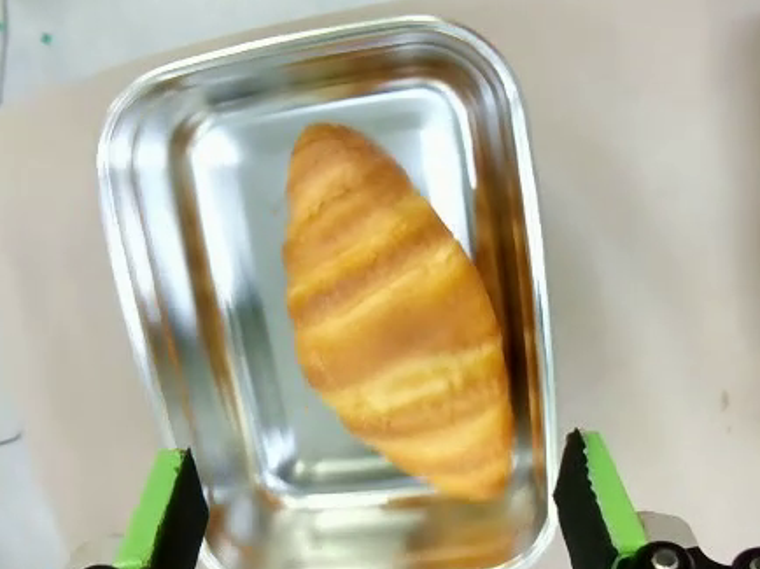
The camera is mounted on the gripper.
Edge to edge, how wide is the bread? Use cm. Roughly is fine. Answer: The bread: about 6 centimeters.
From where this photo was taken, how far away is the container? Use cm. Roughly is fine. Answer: The container sits about 20 centimeters away.
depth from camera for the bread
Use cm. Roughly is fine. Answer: Roughly 19 centimeters from the viewpoint.
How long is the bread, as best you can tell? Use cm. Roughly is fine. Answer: My estimate is 12 centimeters.
